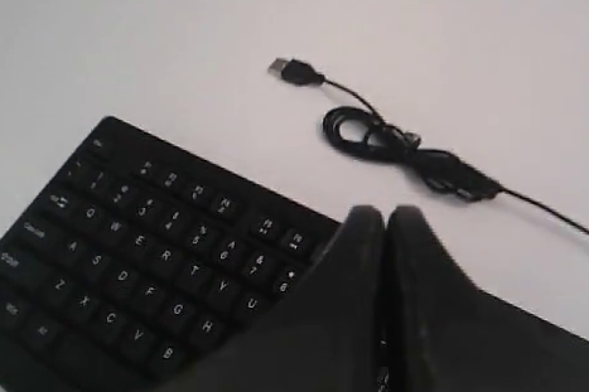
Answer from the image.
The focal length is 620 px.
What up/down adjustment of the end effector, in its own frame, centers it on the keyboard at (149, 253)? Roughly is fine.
12 cm down.

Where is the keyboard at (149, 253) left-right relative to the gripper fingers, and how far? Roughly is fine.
12 cm to the left.

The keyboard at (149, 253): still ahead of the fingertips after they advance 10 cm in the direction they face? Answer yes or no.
Yes.

